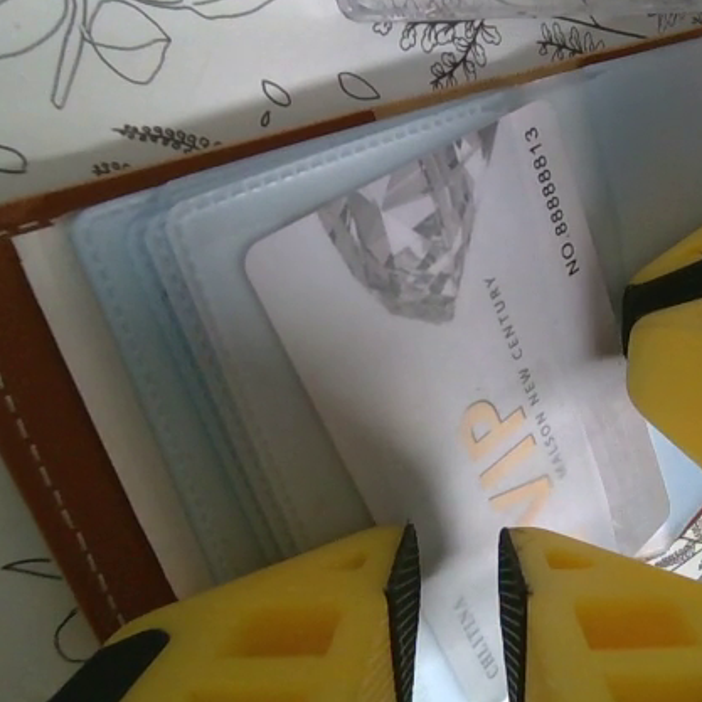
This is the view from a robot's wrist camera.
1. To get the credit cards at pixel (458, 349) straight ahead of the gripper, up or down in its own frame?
up
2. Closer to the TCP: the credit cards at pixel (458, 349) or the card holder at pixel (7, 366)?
the credit cards
